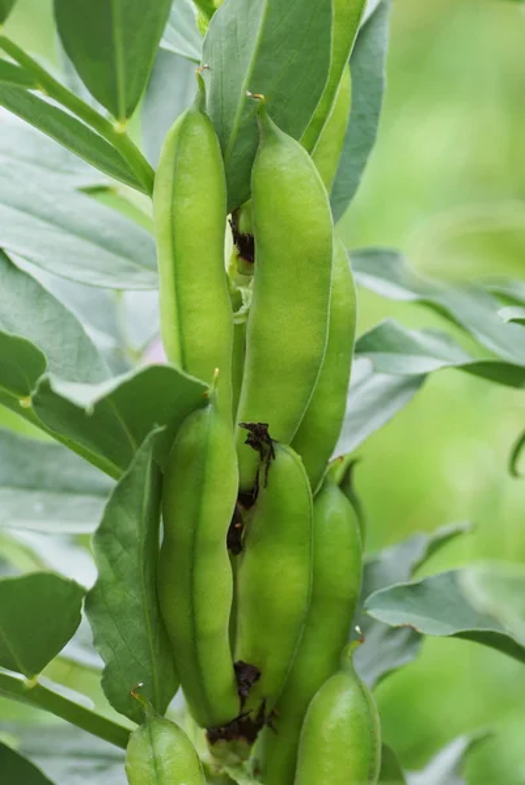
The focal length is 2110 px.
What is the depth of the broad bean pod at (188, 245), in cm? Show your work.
Edges: (198, 74), (217, 404)
Actual span ≈ 7.9 cm
Span in the image = √((217 - 198)² + (404 - 74)²) = 331 px
Distance = focal length · actual span / span in the image = 2110 · 7.9 / 331 = 50.4 cm
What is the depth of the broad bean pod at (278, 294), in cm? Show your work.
Edges: (296, 140), (278, 441)
Actual span ≈ 7.3 cm
Span in the image = √((296 - 278)² + (441 - 140)²) = 302 px
Distance = focal length · actual span / span in the image = 2110 · 7.3 / 302 = 51.0 cm
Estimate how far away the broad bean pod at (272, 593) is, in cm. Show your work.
Edges: (275, 445), (268, 710)
Actual span ≈ 6.6 cm
Span in the image = √((275 - 268)² + (710 - 445)²) = 265 px
Distance = focal length · actual span / span in the image = 2110 · 6.6 / 265 = 52.6 cm
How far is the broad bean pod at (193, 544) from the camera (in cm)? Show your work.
Edges: (197, 409), (200, 727)
Actual span ≈ 7.6 cm
Span in the image = √((200 - 197)² + (727 - 409)²) = 318 px
Distance = focal length · actual span / span in the image = 2110 · 7.6 / 318 = 50.4 cm
